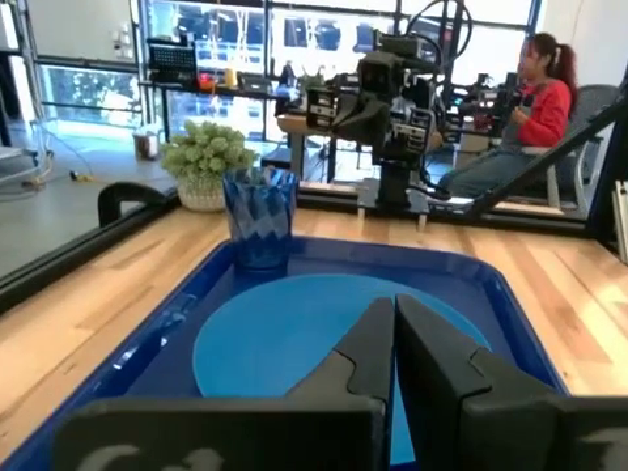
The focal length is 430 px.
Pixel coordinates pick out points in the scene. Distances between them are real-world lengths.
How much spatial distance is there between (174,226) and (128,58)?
443.3 cm

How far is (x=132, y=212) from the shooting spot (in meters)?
0.654

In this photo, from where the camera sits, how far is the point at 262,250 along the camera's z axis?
470 mm

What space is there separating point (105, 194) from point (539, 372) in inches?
25.01

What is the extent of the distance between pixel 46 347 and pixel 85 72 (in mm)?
4892

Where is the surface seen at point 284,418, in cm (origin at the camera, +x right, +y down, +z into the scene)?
(-0.2, 1.5, 3.5)

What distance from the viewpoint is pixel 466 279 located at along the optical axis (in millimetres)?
514

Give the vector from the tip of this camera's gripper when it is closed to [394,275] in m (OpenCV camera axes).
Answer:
(0.081, 0.029, 0.411)

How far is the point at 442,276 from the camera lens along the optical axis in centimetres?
52.3

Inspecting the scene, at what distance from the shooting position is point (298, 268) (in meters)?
0.527

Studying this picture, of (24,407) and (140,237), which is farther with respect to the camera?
(140,237)

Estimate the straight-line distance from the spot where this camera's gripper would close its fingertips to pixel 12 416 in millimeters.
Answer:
317

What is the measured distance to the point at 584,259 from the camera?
0.611 meters

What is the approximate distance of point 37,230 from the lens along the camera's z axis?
2.791 meters

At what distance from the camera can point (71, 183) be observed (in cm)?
371.6

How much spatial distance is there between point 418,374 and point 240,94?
13.616 ft

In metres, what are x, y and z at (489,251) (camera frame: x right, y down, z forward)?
(0.267, 0.025, 0.621)

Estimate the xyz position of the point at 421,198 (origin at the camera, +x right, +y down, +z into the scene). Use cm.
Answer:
(19.7, -6.8, 75.5)

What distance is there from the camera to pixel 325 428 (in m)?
0.035

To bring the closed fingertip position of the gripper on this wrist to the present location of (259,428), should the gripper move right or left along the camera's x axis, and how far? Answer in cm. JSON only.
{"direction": "left", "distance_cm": 2.5}

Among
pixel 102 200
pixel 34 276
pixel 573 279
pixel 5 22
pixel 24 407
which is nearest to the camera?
pixel 24 407

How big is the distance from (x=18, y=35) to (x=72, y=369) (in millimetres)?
4757

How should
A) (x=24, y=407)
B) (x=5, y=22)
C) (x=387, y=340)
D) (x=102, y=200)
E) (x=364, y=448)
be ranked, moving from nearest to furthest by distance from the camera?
(x=364, y=448) → (x=387, y=340) → (x=24, y=407) → (x=102, y=200) → (x=5, y=22)

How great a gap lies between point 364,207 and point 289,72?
3510 mm

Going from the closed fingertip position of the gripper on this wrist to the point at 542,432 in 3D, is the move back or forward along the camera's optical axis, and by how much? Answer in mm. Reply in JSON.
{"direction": "back", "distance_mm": 71}

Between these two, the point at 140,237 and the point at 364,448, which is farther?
the point at 140,237

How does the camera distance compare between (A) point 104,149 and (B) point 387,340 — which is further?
(A) point 104,149
